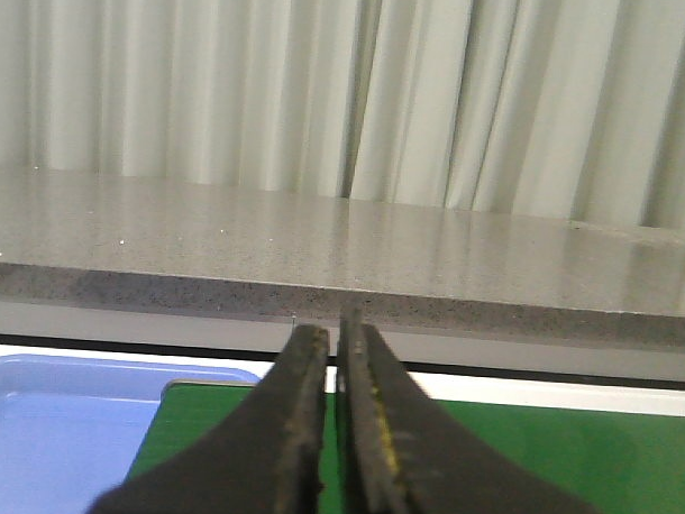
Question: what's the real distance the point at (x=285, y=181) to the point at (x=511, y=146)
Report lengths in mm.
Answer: 511

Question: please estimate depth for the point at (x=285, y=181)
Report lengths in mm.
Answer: 1220

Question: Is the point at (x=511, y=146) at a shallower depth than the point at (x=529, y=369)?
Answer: no

